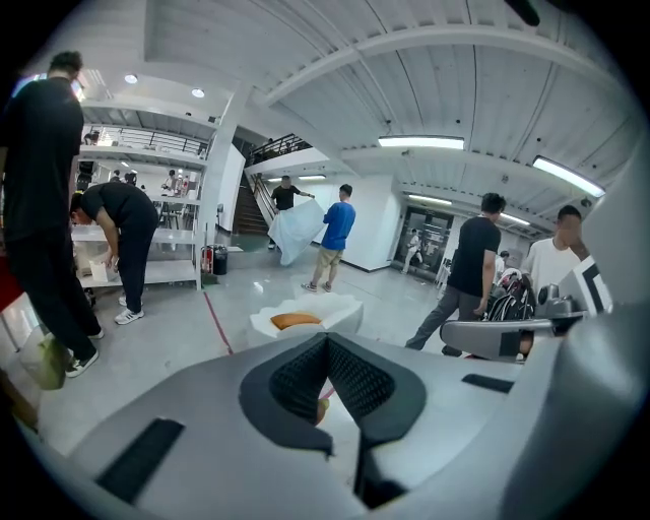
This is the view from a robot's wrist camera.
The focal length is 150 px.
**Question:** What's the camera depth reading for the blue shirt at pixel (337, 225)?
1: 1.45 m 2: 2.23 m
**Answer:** 2

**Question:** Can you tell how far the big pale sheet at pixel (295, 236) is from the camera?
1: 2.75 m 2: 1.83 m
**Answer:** 1

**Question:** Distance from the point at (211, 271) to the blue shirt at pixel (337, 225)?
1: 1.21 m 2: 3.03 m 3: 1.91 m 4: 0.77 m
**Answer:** 3

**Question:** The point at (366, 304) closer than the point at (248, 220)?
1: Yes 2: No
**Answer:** 1

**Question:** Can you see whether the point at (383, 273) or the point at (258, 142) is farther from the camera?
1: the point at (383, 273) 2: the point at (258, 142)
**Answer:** 2

